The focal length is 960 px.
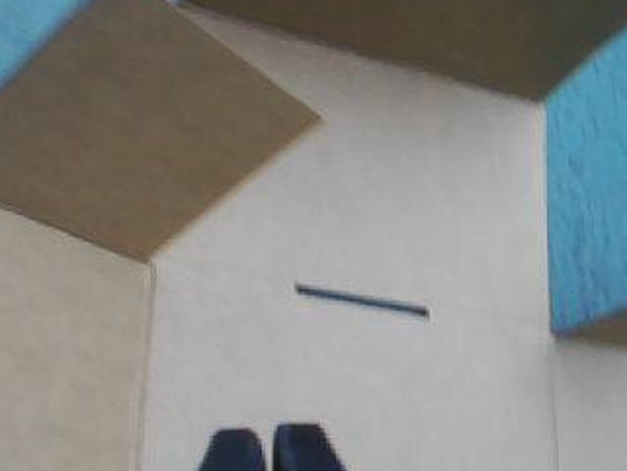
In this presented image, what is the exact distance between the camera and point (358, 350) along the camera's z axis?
1.263 feet

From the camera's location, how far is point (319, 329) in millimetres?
380

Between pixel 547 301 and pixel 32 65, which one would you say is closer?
pixel 32 65

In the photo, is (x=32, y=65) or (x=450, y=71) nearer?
(x=32, y=65)

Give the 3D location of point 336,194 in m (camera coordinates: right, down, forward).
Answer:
(0.010, -0.017, 0.400)

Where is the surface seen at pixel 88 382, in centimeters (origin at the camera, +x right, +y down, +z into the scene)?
(-7.4, 4.8, 31.3)

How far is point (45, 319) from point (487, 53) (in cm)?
22.5

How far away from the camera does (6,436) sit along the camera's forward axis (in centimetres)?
28.2

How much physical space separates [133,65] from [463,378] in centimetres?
20.5

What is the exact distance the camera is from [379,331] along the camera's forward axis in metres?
0.392

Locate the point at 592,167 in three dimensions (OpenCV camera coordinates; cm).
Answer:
(13.0, -3.2, 46.2)

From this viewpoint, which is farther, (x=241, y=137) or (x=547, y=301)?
(x=547, y=301)

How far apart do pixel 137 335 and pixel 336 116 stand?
13.3 cm

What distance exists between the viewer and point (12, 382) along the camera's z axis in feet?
0.939

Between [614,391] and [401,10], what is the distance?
192 mm

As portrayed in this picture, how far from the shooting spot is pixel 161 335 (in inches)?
13.79

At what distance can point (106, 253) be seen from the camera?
0.328 m

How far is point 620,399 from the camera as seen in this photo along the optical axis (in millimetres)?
436

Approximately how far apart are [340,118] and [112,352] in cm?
14.7

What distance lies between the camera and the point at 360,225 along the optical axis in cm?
40.1

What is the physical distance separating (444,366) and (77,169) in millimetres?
182
